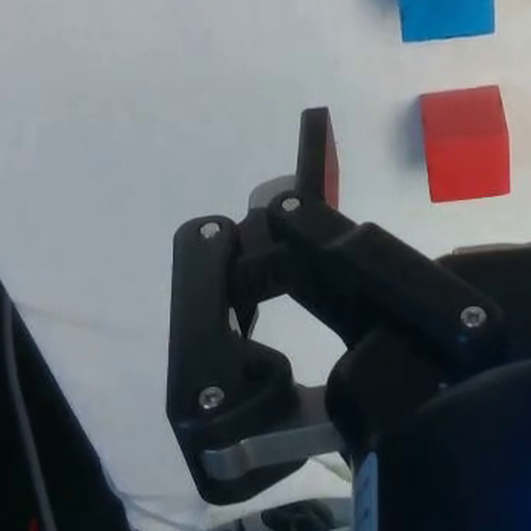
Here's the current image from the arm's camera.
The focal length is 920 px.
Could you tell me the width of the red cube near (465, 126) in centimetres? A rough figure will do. Just about 5 cm.
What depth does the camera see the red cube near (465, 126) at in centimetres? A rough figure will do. 54 cm from the camera.
